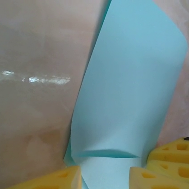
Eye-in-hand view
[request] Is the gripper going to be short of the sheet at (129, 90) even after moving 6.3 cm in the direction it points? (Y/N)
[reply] N.
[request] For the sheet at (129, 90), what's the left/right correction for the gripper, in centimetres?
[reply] That's 1.6 cm to the right.
